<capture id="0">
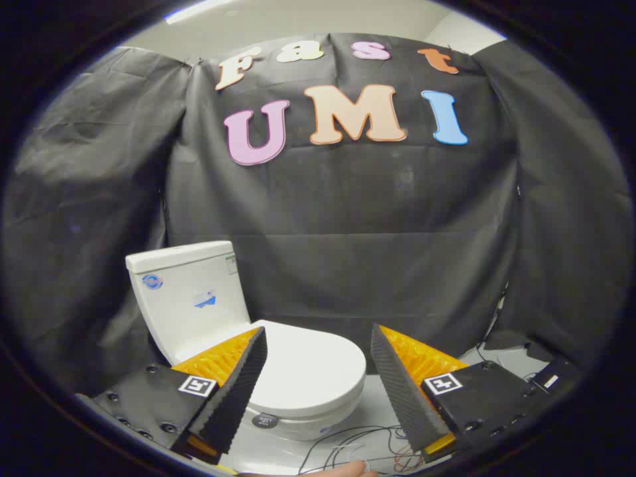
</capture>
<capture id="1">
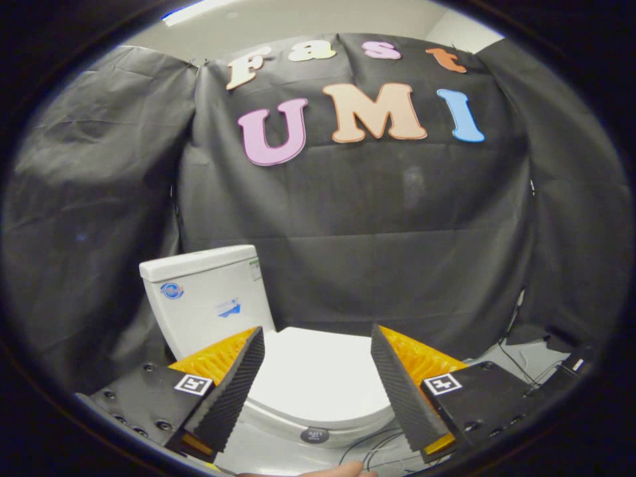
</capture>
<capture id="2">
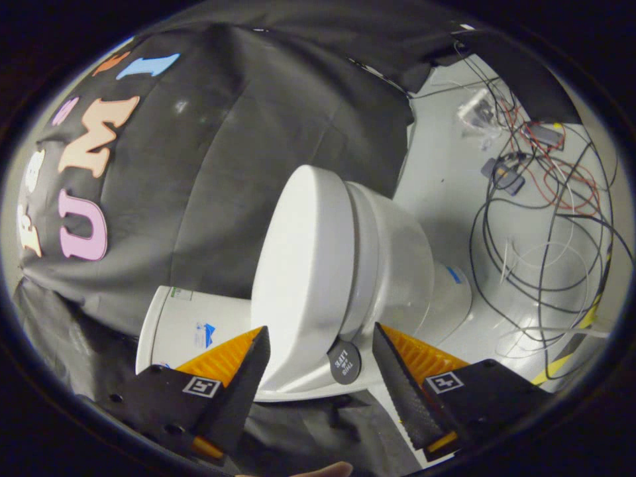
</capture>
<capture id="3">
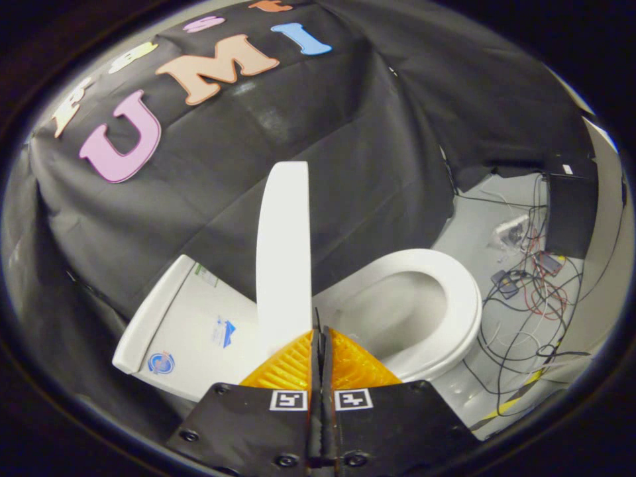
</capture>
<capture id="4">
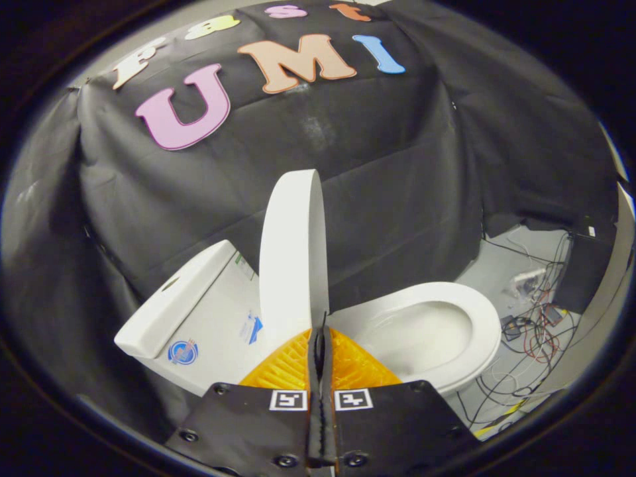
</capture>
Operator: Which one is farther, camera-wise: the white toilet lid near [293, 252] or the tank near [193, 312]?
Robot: tank
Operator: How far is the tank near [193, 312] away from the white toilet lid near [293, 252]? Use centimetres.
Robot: 23.7
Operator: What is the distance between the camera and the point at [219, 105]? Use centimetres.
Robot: 47.3
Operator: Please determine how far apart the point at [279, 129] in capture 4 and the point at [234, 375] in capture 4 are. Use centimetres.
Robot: 68.2
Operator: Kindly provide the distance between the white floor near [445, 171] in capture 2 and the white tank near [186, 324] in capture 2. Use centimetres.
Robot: 81.2
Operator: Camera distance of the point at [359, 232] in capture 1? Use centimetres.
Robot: 73.5
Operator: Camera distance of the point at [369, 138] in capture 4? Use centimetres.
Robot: 63.8
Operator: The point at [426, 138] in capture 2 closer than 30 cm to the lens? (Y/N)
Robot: N.
